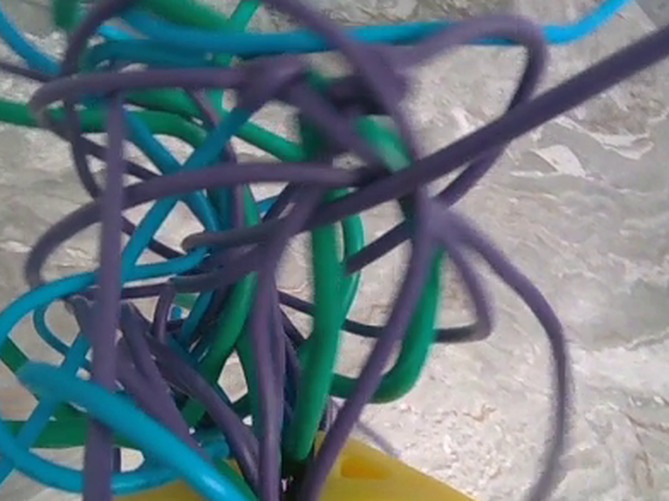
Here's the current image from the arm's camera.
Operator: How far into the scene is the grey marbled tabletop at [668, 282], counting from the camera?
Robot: 37.8 cm.
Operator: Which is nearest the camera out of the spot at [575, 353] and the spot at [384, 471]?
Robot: The spot at [384, 471].
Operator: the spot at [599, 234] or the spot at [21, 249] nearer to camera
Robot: The spot at [21, 249].
